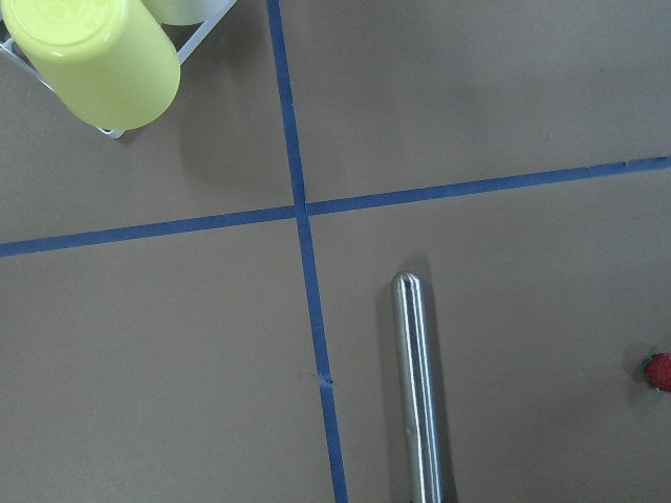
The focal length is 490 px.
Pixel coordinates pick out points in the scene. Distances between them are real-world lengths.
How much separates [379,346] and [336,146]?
16.1cm

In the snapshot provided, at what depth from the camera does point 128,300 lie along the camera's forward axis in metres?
0.38

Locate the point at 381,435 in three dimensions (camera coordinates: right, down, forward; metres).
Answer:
(0.035, 0.142, 0.382)

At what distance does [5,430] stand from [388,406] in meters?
0.29

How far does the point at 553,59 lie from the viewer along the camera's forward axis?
393 millimetres

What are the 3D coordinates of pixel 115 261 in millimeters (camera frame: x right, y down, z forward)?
(-170, 6, 376)

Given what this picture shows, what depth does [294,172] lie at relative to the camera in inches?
15.08

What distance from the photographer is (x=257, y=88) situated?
0.38 metres

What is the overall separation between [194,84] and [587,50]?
1.040ft

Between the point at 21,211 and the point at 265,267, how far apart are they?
0.19 meters

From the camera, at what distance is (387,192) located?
386 mm

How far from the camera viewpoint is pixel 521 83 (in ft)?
1.29

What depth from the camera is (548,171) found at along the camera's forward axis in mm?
392

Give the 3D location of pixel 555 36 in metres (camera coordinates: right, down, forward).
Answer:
(0.177, -0.177, 0.394)

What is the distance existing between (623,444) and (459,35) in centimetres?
35.5

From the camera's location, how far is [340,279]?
383mm

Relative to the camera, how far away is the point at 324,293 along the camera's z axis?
0.38 meters

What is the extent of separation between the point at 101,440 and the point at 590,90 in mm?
475
